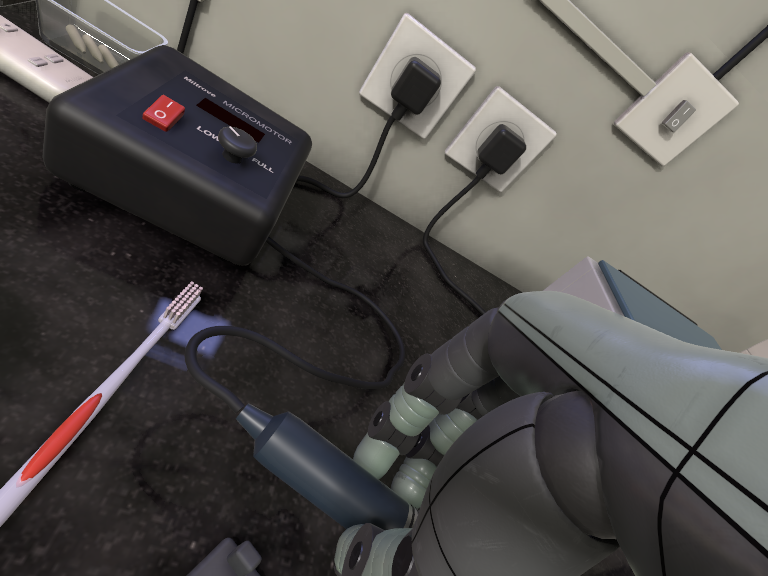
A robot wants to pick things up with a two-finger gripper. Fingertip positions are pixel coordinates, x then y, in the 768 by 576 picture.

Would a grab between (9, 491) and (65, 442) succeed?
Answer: No

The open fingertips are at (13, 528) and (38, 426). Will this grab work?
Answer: No

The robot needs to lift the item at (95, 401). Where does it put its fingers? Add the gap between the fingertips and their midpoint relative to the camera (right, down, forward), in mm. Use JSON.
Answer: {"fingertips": [[12, 451], [65, 479]], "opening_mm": 25, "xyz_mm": [-154, 79, 186]}

